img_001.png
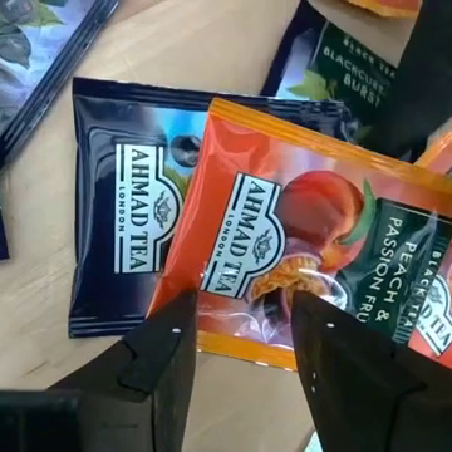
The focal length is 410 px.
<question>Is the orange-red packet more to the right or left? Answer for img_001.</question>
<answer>right</answer>
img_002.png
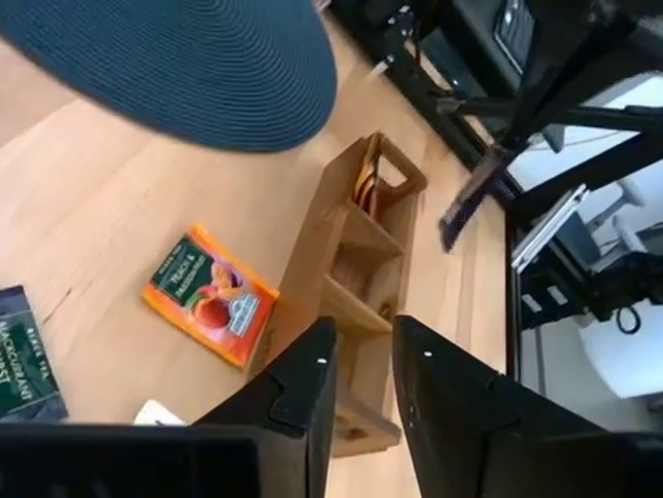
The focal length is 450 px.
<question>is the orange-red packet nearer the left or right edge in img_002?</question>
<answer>left</answer>
